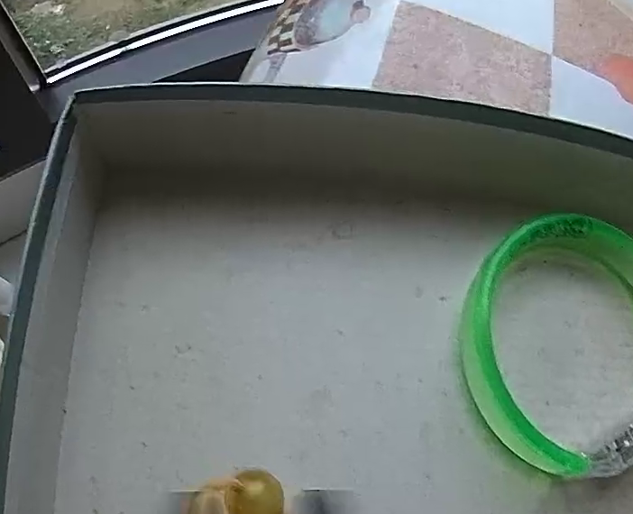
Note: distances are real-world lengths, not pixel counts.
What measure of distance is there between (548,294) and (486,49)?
10.2 centimetres

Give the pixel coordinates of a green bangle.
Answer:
(577,341)

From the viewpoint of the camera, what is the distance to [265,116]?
148 millimetres

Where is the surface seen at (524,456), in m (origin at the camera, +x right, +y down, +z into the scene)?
(0.057, 0.051, 0.134)

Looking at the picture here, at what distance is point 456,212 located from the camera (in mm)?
167

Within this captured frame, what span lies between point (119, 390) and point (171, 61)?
634mm

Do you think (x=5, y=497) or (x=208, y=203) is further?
(x=208, y=203)

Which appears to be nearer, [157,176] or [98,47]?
[157,176]

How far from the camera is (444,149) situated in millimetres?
155

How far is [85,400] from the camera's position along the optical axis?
140 mm

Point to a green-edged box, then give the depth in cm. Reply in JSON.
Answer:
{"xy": [37, 326], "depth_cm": 12.3}

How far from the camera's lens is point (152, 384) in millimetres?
142

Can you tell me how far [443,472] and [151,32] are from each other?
73.5cm

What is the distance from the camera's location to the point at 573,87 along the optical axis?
0.200 metres

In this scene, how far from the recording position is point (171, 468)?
0.438 ft

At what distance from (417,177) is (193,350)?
0.082 meters

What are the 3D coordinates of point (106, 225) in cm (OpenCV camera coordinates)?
(-6.3, -1.1, 16.0)

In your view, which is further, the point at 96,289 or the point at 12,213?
the point at 12,213

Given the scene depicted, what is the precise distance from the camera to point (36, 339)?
0.400 ft
